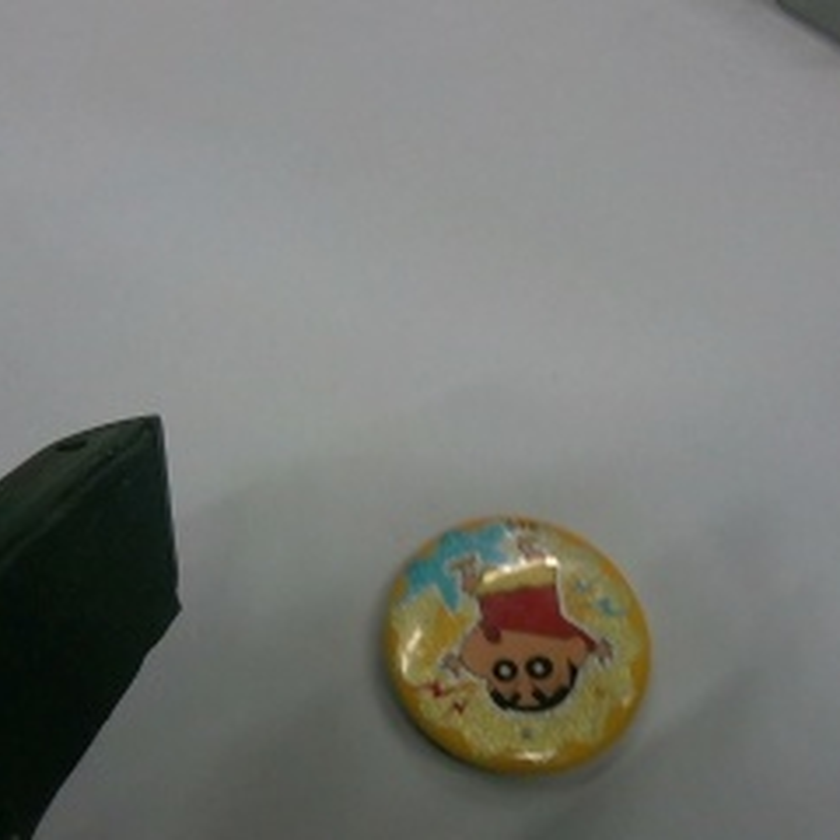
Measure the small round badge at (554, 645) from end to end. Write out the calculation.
Physical size ≈ 4.5 cm
Edge pixels: (386, 645), (649, 645)
Size in pixels = 649 - 386 = 263 px
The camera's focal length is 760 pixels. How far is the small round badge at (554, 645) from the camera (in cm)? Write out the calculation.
Distance from the camera = focal length * physical size / size in pixels = 760 * 4.5 / 263 = 13.0 cm
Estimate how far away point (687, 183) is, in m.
0.214
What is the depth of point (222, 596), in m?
0.134
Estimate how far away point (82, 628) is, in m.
0.073
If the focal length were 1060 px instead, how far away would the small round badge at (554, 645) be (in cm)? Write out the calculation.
Distance from the camera = focal length * physical size / size in pixels = 1060 * 4.5 / 263 = 18.1 cm
